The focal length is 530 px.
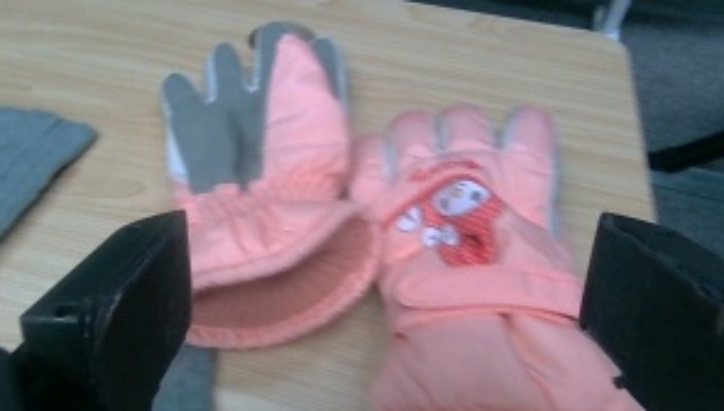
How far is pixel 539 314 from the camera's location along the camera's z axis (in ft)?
0.608

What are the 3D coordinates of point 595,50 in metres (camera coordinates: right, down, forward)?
(0.173, -0.115, 0.405)

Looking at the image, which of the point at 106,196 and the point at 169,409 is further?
the point at 106,196

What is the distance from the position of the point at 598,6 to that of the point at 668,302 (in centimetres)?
183.9

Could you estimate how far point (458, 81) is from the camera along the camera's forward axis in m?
0.368

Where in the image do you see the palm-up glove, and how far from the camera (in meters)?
(262, 172), 0.247 meters

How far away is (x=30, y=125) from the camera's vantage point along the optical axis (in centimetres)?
30.1

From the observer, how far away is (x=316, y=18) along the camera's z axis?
1.371ft

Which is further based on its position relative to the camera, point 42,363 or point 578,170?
point 578,170

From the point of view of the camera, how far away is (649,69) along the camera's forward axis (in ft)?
4.770

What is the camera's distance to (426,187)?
9.45 inches

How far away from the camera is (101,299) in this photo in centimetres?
6.4

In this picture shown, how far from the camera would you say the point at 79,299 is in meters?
0.064

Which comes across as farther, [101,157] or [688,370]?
[101,157]

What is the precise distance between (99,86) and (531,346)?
312 mm

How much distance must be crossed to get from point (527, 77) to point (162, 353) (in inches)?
13.71

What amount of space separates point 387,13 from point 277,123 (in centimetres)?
20.7

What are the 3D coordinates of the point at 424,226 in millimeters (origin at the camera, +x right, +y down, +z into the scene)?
(27, 9, 234)
